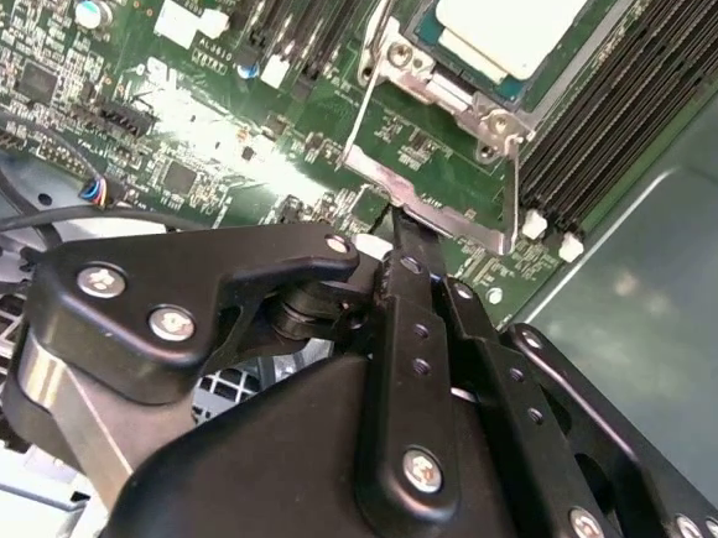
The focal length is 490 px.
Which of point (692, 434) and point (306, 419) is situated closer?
point (306, 419)

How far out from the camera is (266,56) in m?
0.168

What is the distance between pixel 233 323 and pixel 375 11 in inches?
5.02

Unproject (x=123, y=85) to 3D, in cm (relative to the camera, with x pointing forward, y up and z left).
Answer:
(18.1, 6.8, 8.7)

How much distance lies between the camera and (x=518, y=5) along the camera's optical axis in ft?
0.531

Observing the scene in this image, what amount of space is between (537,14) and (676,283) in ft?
0.343

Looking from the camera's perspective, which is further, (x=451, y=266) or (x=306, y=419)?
(x=451, y=266)

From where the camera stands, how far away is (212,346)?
7.2 centimetres

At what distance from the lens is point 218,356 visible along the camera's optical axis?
9.4cm

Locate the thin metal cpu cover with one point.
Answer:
[421,205]

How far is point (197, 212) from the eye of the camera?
20.7cm

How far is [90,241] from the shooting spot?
7.6cm

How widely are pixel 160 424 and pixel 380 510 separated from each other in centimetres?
3.2

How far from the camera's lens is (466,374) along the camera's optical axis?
101mm

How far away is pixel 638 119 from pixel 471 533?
7.11 inches

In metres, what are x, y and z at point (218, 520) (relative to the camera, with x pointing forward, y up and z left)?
(0.053, -0.027, 0.015)

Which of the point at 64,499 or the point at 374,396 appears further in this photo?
the point at 64,499

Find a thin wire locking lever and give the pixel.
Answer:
(374, 59)

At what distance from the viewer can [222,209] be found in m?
0.207
